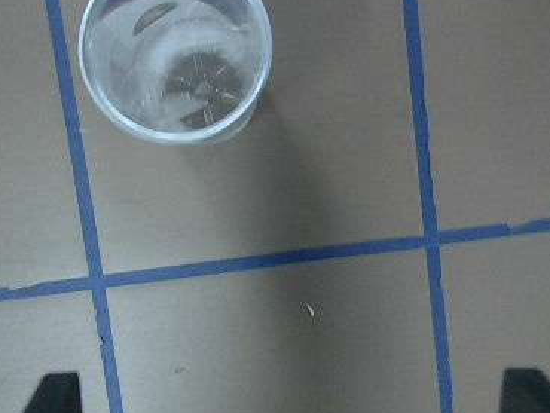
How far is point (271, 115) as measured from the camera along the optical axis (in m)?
0.48

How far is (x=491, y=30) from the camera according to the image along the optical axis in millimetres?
483

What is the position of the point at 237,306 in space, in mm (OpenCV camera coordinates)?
(-27, 72, 494)

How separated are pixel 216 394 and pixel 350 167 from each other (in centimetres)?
18.9

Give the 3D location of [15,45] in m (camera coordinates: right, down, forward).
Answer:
(-0.177, -0.110, 0.468)

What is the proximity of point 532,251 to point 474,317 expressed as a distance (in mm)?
61

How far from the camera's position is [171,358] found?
1.628 ft

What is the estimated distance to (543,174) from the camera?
0.49 meters

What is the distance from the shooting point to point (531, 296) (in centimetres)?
50.4

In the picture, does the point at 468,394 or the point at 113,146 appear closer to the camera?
the point at 113,146

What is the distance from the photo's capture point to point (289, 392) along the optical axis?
50.3cm

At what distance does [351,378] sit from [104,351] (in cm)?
17.9

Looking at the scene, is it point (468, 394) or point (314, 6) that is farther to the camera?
point (468, 394)

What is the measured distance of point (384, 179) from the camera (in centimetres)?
49.0

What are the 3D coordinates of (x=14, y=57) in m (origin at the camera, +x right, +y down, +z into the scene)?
(-0.179, -0.102, 0.469)

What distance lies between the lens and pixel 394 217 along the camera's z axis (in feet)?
1.62

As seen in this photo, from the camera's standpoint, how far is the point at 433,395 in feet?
1.67

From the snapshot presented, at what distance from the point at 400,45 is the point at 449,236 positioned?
13.8cm

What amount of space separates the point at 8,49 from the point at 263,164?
7.56 inches

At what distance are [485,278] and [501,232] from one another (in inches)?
1.36
